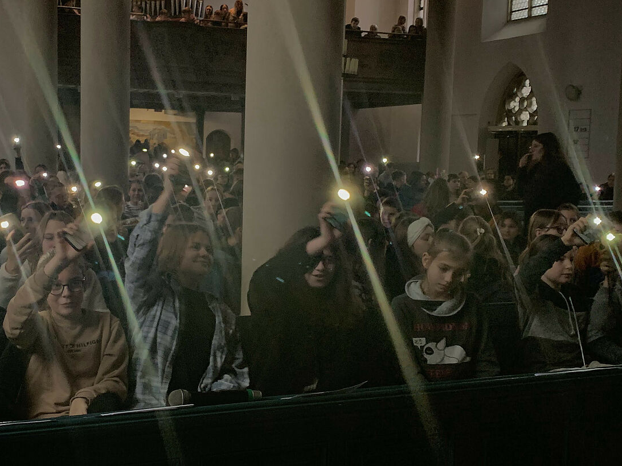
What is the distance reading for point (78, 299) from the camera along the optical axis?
343cm

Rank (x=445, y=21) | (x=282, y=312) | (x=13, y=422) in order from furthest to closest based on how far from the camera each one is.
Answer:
(x=445, y=21), (x=282, y=312), (x=13, y=422)

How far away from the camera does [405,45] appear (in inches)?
747

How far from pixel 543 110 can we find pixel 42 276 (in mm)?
16724

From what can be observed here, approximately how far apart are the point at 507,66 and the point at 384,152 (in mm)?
5956

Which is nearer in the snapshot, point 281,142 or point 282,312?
point 282,312

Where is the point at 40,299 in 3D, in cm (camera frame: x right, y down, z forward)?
(-108, 26, 333)

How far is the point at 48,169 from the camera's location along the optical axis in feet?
36.6

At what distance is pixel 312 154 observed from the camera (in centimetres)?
471

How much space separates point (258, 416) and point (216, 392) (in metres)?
0.17

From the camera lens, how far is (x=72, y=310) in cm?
343

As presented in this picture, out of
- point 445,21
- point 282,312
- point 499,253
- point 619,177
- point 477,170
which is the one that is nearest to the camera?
point 282,312

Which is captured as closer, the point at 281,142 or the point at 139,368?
the point at 139,368

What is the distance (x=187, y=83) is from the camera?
54.6 ft

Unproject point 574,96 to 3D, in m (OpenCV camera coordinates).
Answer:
(5.29, -2.76, 17.83)

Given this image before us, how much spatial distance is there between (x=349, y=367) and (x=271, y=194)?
4.62ft

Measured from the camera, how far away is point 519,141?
19912mm

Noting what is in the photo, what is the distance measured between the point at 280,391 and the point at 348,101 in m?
19.2

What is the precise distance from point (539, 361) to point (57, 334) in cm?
230

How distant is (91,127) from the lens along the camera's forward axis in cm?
928

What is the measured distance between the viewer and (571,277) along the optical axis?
14.4 feet

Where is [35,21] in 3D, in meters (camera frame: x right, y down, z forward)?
(-3.77, -2.91, 11.41)

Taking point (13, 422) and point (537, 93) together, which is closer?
point (13, 422)
